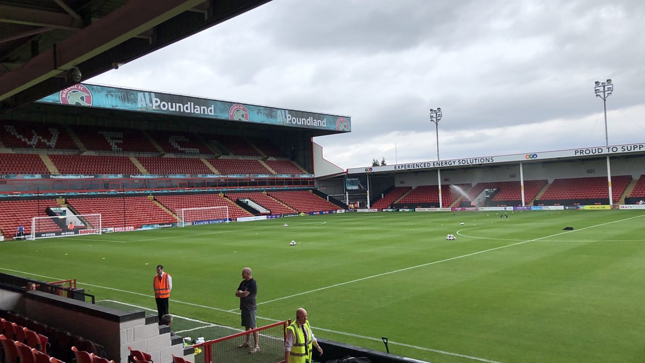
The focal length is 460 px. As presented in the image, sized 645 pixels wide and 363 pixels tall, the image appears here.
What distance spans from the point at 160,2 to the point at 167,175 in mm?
51150

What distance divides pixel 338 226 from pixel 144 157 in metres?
30.4

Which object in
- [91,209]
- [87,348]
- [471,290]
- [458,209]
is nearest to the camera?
[87,348]

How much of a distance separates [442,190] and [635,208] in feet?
79.3

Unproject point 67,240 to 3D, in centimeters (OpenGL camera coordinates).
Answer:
(-1968, -452, -3572)

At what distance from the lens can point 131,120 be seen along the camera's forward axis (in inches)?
2368

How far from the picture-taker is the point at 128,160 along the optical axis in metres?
55.3

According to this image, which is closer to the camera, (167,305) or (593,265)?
(167,305)

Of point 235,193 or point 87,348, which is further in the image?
point 235,193

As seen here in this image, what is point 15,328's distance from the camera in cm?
815

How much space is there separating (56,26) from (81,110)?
4680 cm

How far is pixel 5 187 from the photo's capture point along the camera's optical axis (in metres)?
43.3

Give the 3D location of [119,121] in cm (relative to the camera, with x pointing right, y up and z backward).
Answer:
(-2602, 772, -5938)

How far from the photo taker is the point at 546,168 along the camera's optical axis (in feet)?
197

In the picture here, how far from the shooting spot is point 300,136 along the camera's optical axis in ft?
236

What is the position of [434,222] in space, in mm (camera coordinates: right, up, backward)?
(9643, -3579, -40031)

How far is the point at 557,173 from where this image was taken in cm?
5909

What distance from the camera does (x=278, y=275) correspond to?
17.7 meters

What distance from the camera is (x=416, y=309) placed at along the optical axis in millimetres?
11891

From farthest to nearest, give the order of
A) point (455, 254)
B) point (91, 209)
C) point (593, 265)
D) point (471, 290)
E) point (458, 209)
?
point (458, 209) > point (91, 209) > point (455, 254) > point (593, 265) > point (471, 290)

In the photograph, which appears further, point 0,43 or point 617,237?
point 617,237

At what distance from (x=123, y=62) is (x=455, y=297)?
10.7 m

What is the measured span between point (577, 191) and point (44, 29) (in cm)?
5727
